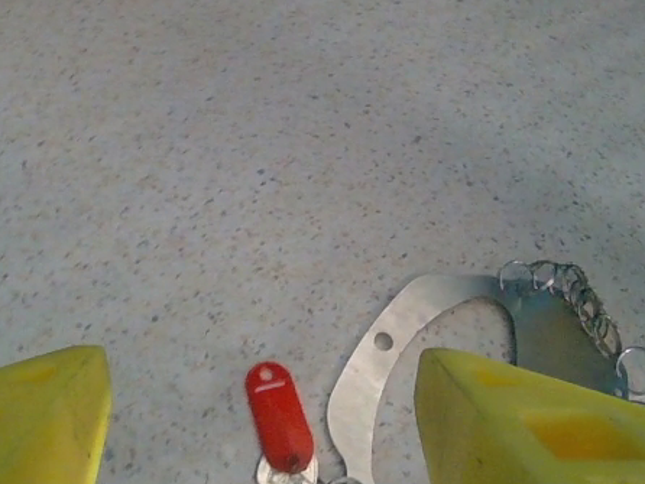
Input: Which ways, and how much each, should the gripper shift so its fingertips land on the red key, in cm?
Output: 0.9 cm right, 13.7 cm down, 10.0 cm forward
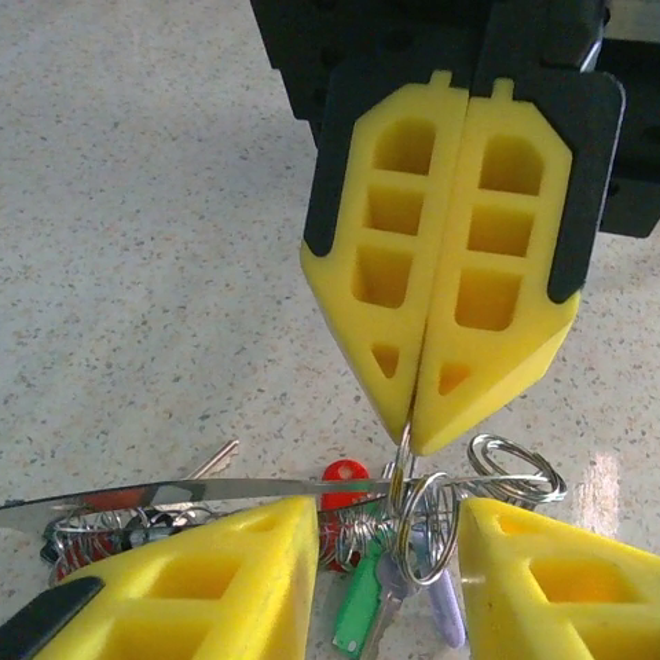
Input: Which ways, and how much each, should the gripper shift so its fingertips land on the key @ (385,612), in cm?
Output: 0.1 cm left, 12.6 cm down, 7.2 cm forward
